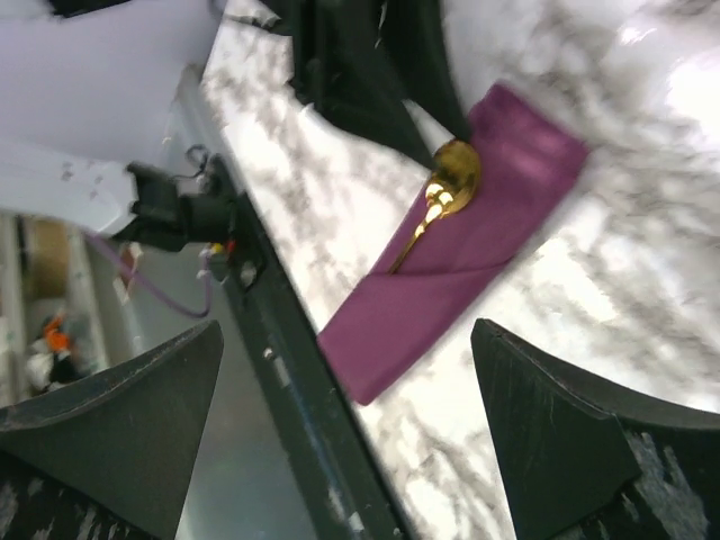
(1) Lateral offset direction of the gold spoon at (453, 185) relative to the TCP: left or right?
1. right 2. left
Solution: 1. right
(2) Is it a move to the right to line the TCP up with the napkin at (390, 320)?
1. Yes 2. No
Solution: 1. Yes
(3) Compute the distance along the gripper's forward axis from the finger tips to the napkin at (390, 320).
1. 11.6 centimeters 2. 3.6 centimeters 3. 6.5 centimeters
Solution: 1. 11.6 centimeters
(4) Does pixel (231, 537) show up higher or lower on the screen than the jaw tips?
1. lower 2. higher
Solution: 1. lower
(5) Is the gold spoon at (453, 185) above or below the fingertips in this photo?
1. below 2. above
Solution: 2. above
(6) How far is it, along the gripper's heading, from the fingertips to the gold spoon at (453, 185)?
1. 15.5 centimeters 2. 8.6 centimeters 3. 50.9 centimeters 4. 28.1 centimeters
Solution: 1. 15.5 centimeters
